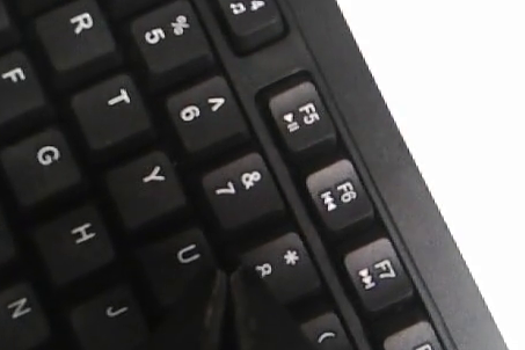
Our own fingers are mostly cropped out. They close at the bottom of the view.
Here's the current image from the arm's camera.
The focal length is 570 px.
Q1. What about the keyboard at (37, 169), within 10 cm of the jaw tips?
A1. Yes.

